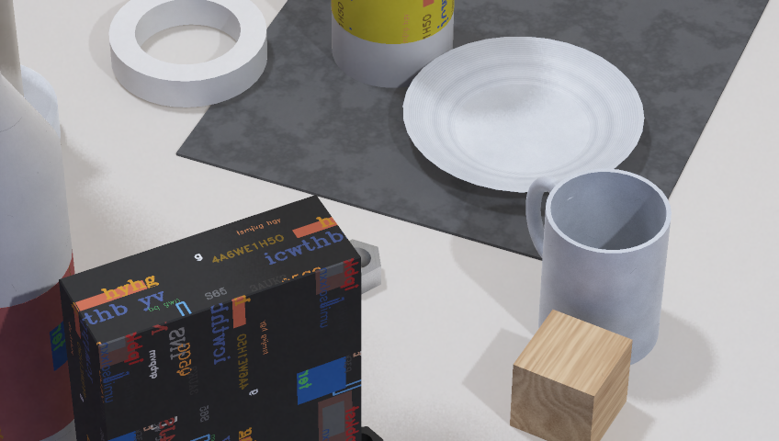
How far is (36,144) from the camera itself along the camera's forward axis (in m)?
1.43

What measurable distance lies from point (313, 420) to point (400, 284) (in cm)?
22.6

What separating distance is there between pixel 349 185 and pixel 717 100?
0.28 metres

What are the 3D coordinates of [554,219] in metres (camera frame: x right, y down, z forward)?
(0.104, -0.001, 1.637)

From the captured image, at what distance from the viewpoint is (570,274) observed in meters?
1.60

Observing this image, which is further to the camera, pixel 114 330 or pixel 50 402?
pixel 50 402

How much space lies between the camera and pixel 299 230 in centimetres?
144.5

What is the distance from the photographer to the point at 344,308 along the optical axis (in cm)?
145.0

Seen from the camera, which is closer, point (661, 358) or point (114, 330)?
point (114, 330)

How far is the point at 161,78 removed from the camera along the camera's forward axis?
182.0 cm

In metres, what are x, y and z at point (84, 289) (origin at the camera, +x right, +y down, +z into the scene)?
(-0.166, 0.038, 1.409)

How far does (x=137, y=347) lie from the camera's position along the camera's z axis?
1.39 m

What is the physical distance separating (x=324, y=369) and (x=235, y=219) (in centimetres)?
29.8

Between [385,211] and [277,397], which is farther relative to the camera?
[385,211]

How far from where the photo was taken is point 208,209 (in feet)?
5.77

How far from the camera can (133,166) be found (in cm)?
179.1

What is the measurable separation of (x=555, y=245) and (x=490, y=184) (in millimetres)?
157
